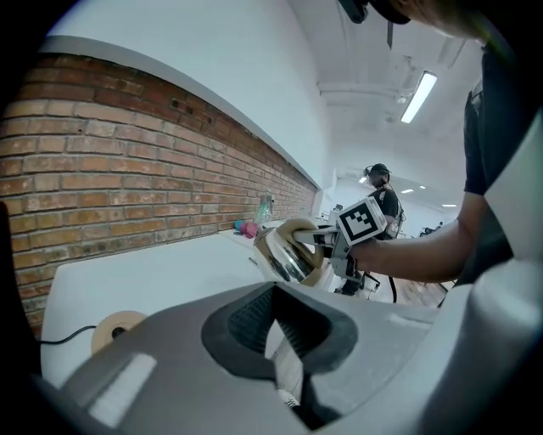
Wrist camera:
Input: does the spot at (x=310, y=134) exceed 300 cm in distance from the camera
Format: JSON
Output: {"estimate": false}
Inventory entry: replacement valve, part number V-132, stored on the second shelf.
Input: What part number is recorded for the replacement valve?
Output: The recorded part number is V-132.
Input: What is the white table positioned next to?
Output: A brick wall.
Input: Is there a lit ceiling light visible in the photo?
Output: Yes, there is.
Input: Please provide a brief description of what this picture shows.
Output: A wide-angle view past a grey gripper shows a white table along a brick wall, a shiny metallic object held by a device bearing a black-and-white square marker, and people in a bright room.
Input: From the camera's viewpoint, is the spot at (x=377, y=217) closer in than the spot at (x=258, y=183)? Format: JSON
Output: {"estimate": true}
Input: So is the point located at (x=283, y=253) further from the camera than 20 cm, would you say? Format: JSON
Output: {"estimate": true}
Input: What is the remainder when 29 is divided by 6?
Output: Five.
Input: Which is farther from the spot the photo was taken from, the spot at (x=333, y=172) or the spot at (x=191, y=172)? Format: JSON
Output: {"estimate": "spot at (x=333, y=172)"}
